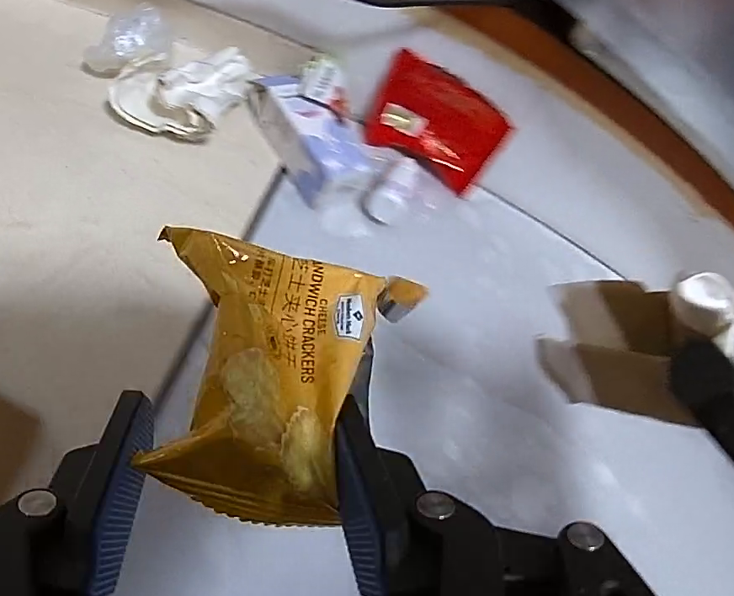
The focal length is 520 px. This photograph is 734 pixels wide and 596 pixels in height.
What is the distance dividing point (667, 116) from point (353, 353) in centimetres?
37.9

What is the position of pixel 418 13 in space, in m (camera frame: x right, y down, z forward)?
(0.048, -0.210, 0.353)

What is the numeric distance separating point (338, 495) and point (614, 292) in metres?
0.162

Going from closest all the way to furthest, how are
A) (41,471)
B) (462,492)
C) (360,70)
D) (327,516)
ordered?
1. (327,516)
2. (41,471)
3. (462,492)
4. (360,70)

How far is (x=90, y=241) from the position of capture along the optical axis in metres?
0.263

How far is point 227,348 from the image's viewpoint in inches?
4.01

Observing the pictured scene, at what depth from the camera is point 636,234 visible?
1.514ft

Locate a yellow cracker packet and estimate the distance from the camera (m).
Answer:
(275, 377), 0.101 m

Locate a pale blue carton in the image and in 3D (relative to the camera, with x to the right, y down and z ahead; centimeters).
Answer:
(314,146), at (-3.3, -9.9, 33.3)

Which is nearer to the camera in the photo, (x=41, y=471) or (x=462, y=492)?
(x=41, y=471)

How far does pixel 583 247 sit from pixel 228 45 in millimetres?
376

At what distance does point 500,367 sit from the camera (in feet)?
1.147

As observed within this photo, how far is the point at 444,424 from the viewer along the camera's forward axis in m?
0.308

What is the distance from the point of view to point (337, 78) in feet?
1.190

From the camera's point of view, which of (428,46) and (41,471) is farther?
(428,46)

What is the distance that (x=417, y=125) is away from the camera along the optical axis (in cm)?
40.5

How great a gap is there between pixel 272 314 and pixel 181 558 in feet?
0.555

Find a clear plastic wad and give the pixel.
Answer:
(133,30)

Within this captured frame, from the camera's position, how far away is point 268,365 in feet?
0.332

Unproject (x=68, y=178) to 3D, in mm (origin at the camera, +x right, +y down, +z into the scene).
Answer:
(-179, -74, 276)

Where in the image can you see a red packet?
(434, 130)
